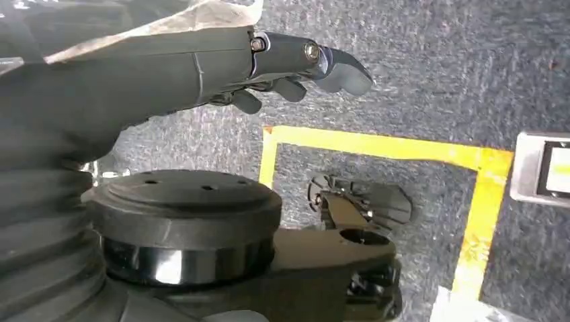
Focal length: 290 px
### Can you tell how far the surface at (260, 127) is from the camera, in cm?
79.2 centimetres.

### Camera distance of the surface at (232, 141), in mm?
850 millimetres.

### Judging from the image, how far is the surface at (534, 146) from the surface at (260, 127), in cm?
58.6 centimetres.

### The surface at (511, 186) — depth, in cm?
48.7 centimetres.

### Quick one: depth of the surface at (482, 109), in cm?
50.9 centimetres.

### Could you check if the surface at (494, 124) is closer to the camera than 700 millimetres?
Yep.

